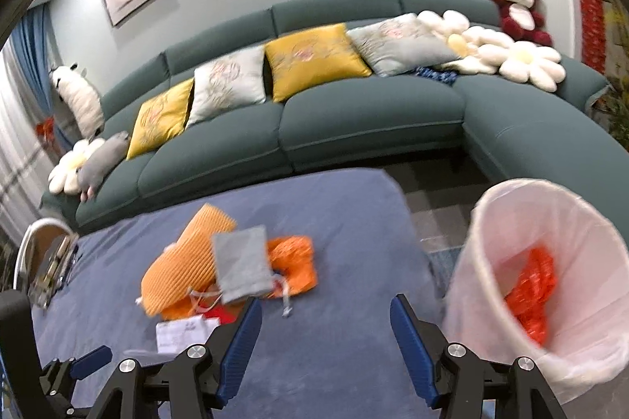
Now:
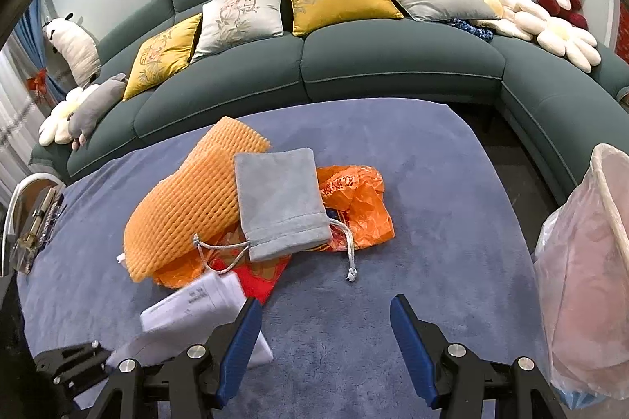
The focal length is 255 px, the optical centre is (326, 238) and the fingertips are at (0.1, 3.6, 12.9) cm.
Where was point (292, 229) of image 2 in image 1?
[248, 283]
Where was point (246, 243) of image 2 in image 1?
[220, 291]
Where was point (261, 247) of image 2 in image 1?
[229, 294]
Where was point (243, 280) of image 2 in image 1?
[220, 316]
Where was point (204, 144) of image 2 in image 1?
[192, 225]
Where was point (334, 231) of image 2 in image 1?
[277, 283]
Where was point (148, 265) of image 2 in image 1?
[159, 306]
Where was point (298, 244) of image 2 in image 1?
[251, 293]
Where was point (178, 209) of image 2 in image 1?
[178, 269]
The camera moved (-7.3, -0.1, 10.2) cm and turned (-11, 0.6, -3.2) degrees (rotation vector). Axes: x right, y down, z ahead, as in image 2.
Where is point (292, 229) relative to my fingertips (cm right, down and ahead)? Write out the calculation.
In image 1: (248, 283)
Lens distortion: too large to triangulate
Depth ≈ 19.9 cm
Right of the camera = (x - centre x) * depth / focal length = (292 - 326) * 19.9 / 255 = -2.7 cm
Down from the camera = (y - centre y) * depth / focal length = (229 - 238) * 19.9 / 255 = -0.7 cm
Offset = (right, down, depth) - fingertips = (-2.7, -0.7, 19.9) - (0.1, 3.6, 12.9) = (-2.8, -4.3, 7.0) cm
Between the fingers? no
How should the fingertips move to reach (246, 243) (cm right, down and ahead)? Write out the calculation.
In image 1: (220, 291)
Lens distortion: too large to triangulate
Depth ≈ 19.4 cm
Right of the camera ≈ -6.3 cm
Down from the camera ≈ 0.3 cm
Offset = (right, down, depth) - fingertips = (-6.3, 0.3, 19.4) - (0.1, 3.6, 12.9) = (-6.4, -3.3, 6.5) cm
Between the fingers? no
